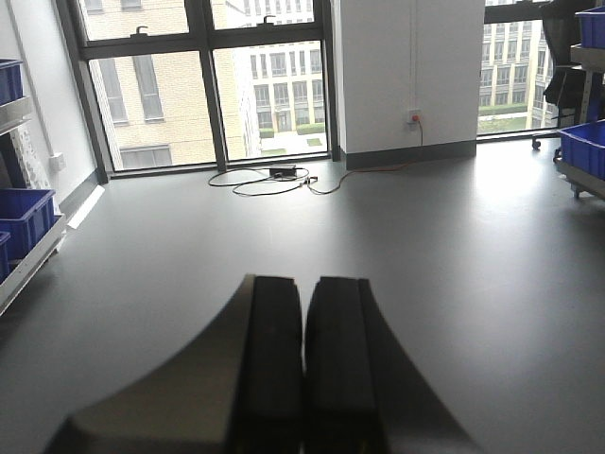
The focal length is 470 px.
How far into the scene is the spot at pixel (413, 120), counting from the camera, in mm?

2939

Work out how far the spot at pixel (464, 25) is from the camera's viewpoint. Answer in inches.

109.2

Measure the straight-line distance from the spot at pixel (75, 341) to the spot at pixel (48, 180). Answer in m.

1.153

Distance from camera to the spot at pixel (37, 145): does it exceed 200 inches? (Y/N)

N

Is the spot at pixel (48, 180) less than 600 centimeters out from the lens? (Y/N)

Y

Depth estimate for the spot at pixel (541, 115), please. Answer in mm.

3258

